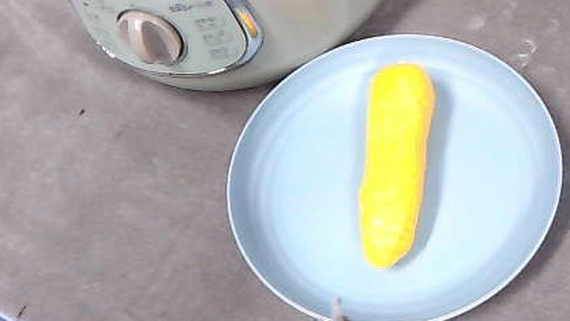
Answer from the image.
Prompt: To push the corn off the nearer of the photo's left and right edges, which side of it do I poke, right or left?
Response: left

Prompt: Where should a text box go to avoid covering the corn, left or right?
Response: left

